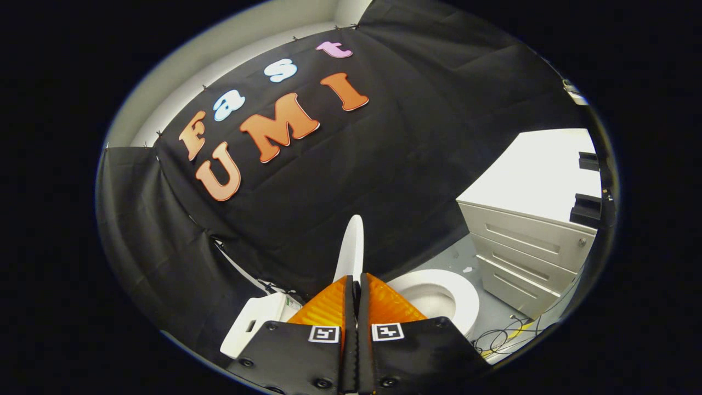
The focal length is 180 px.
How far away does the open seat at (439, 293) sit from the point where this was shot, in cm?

Close to 47.0 cm.

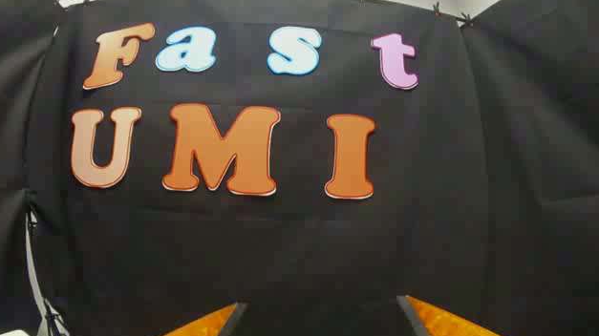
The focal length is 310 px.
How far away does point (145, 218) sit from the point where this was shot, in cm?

Close to 104.1 cm.

